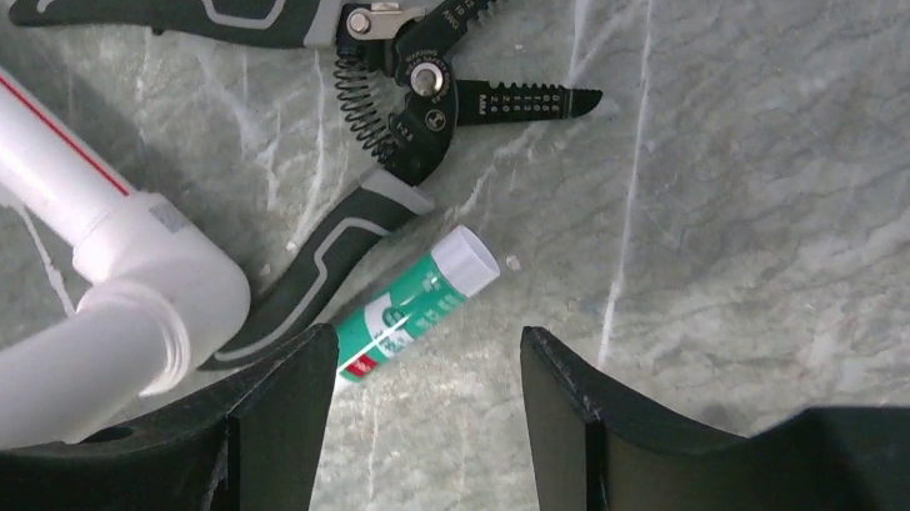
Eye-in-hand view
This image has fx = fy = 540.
Question: How far away from the fingertips is the green glue stick, in centimeters? Tell me briefly.
Answer: 1.9cm in a straight line.

